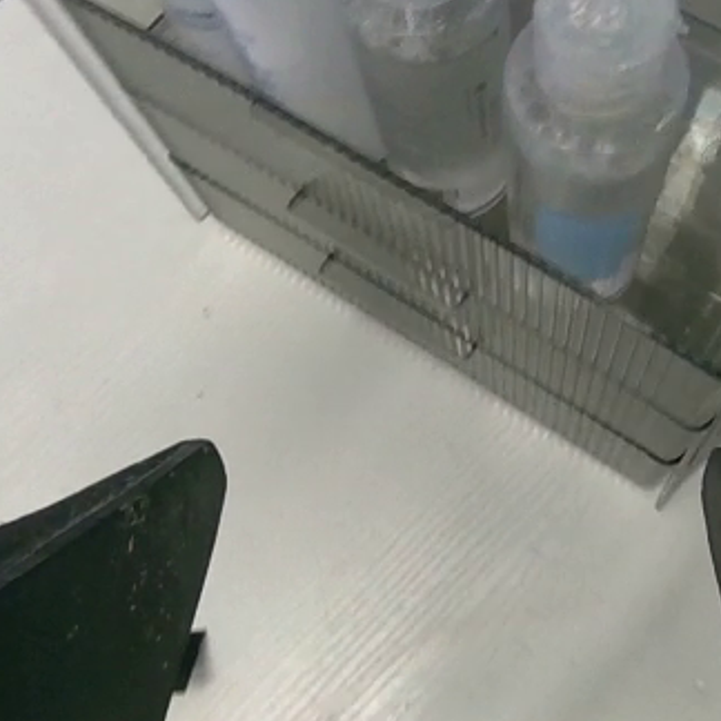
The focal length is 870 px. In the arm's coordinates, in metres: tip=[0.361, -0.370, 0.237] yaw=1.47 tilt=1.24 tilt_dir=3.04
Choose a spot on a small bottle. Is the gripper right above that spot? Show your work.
Small bottle: pixel (599, 72)
Going straight down, the gripper lands at: (488, 593)
Error right in the picture ≈ 0.027 m
Error up in the picture ≈ 0.075 m
Picture right, in the arm's axes = (cos(yaw), sin(yaw)) = (cos(1.47), sin(1.47)) = (0.101, 0.995)
Picture up, in the arm's axes = (-sin(yaw), cos(yaw)) = (-0.995, 0.101)
Move = error right * picture right + error up * picture up = 0.027 * (0.101, 0.995) + 0.075 * (-0.995, 0.101) = (-0.072, 0.034) m
Target = tip + move = (0.361, -0.370) + (-0.072, 0.034) = (0.289, -0.336) m
Distance to move = sqrt((-0.072)^2 + 0.034^2) = 0.080 m
Lined up (within 0.02 m)? 0.080 >= 0.02, so no
